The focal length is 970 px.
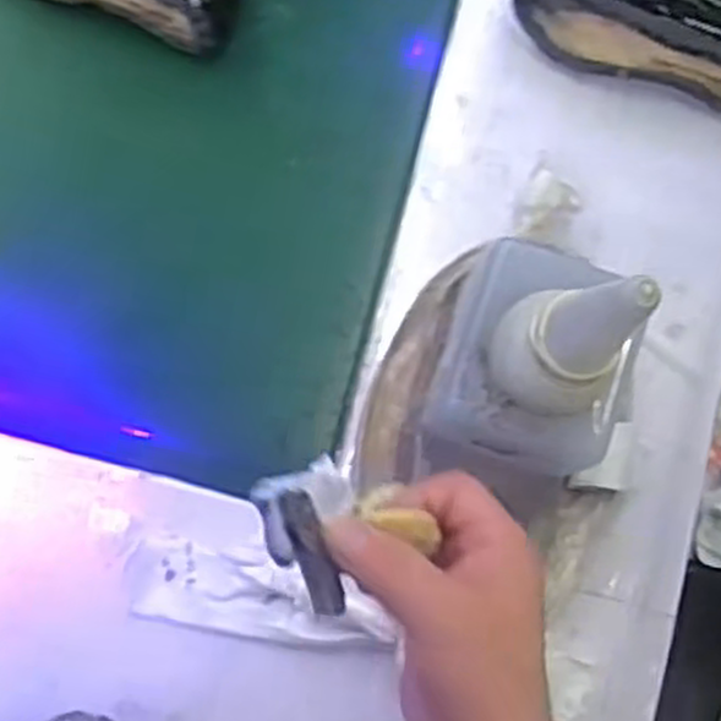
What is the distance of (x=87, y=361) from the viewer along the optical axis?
80.1 cm

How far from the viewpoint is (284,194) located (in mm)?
809

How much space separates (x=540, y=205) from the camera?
687mm

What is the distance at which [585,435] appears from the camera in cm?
55.1

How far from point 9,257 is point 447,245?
1.126 ft

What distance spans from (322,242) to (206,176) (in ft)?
0.356

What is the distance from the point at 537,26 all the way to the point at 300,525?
44.6cm

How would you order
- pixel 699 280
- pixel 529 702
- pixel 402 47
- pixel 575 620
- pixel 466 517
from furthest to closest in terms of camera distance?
pixel 402 47
pixel 699 280
pixel 575 620
pixel 466 517
pixel 529 702

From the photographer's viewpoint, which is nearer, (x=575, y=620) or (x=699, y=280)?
(x=575, y=620)

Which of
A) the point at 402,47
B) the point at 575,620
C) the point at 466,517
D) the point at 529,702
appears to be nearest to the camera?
the point at 529,702

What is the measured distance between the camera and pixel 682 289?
0.715m

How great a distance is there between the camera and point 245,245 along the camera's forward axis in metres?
0.817

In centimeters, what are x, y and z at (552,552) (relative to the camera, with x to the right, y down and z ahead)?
(12.9, 13.0, 65.4)

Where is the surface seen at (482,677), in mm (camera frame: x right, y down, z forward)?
(48, 126, 377)

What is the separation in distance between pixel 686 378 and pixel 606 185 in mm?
152

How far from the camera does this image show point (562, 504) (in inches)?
25.95

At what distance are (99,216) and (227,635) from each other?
0.356 m

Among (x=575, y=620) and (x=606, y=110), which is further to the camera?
(x=606, y=110)

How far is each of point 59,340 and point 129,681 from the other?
298 millimetres

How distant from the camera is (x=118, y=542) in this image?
2.089 ft

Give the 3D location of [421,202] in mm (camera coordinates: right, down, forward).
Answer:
(42, -110, 707)

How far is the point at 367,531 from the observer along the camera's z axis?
1.335 feet

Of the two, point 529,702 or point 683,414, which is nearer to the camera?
point 529,702
